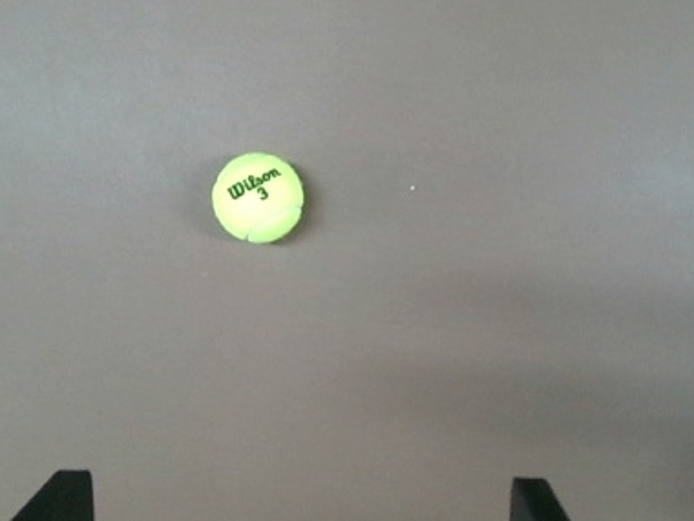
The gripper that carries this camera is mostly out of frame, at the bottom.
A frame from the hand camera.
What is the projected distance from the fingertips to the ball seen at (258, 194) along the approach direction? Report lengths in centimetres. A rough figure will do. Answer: Approximately 36 cm.
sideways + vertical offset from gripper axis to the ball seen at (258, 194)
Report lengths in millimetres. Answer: Left 55 mm, up 71 mm.
